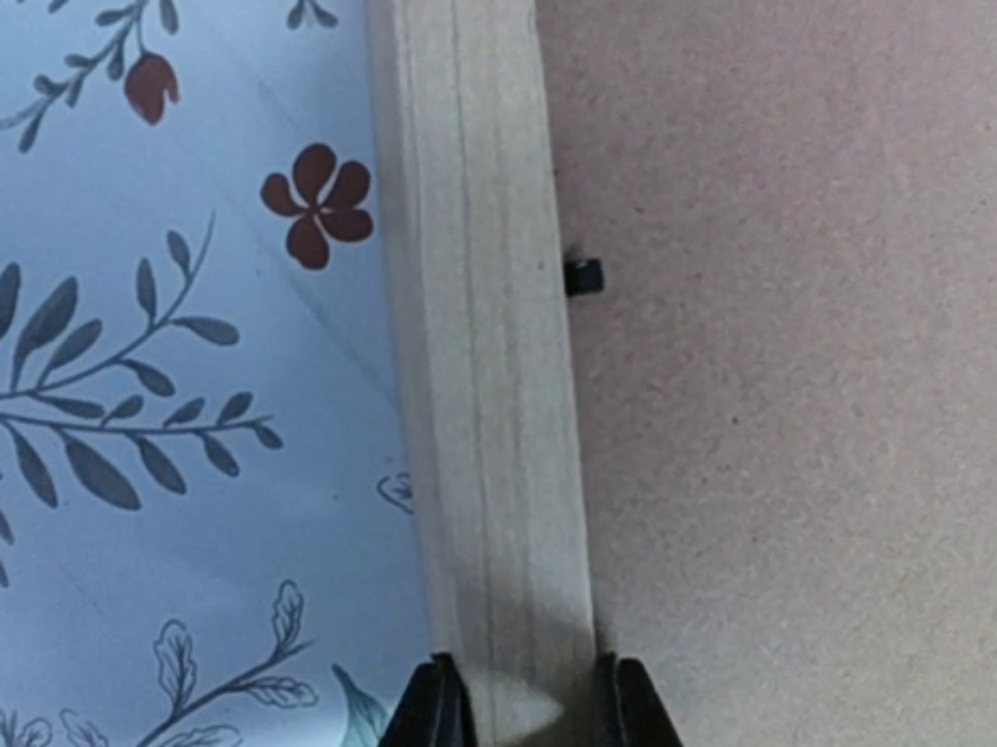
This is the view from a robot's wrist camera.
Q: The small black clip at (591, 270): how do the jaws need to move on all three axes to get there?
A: 0.01 meters to the right, 0.05 meters up, 0.04 meters forward
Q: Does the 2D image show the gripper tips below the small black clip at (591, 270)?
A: yes
